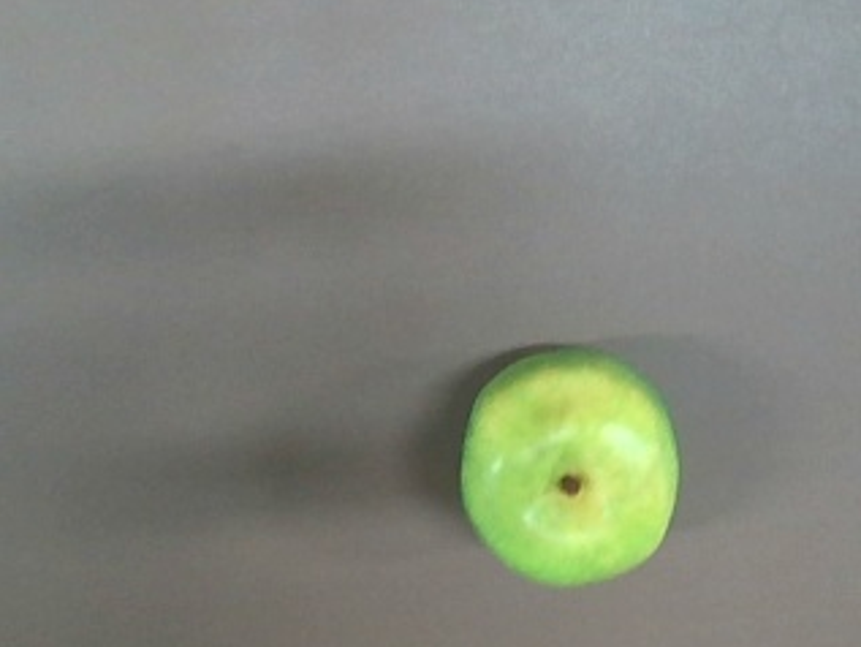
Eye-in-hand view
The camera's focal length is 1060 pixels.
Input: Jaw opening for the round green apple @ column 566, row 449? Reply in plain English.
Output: The real width of the round green apple @ column 566, row 449 is roughly 7.1 centimetres.
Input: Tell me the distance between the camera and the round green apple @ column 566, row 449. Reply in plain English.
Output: From the lens, the round green apple @ column 566, row 449 is about 34.2 centimetres away.
